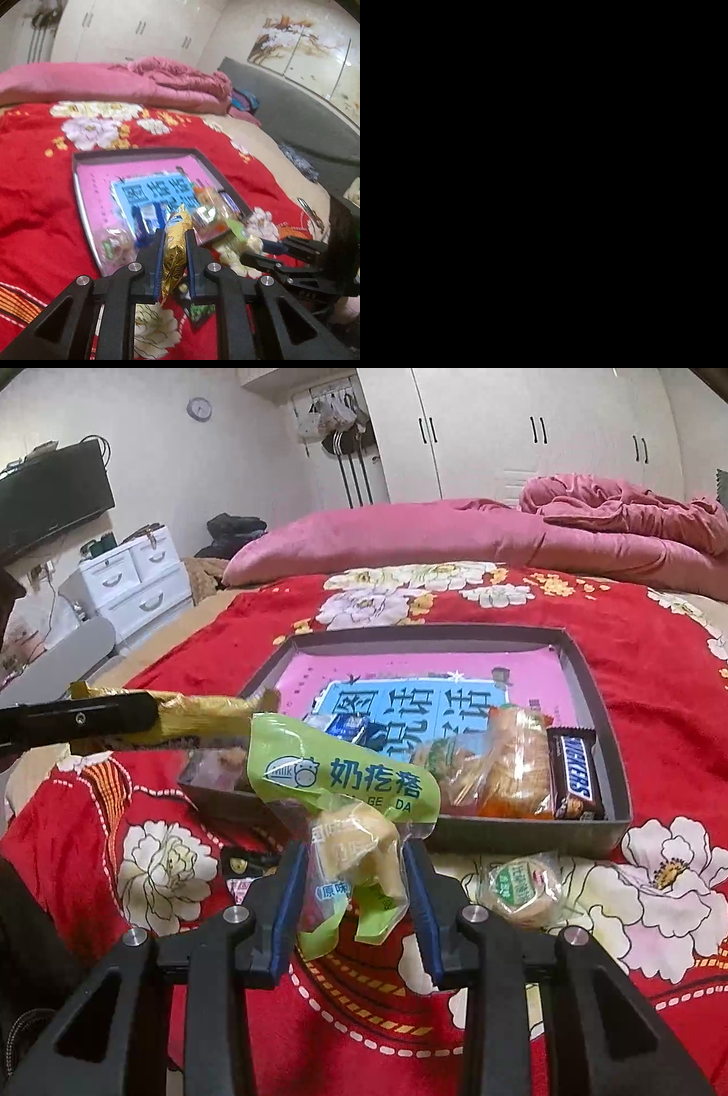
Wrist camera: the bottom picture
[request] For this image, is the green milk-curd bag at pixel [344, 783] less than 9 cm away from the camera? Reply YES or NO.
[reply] NO.
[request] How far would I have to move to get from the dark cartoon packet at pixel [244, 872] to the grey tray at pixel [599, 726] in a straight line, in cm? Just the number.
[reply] 25.4
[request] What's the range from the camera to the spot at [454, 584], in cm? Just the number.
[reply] 48.3
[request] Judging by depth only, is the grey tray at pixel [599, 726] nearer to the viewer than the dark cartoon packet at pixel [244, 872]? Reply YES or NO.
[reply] NO.
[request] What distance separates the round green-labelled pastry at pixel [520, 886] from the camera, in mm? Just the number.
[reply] 139
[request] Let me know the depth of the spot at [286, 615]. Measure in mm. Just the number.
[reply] 516
